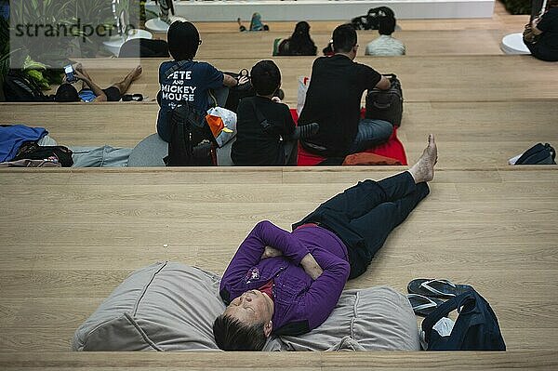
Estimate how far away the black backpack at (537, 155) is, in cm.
322.3
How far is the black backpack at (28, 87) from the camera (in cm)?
437.1
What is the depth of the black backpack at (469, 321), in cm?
197.1
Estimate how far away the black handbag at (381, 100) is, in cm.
380.3
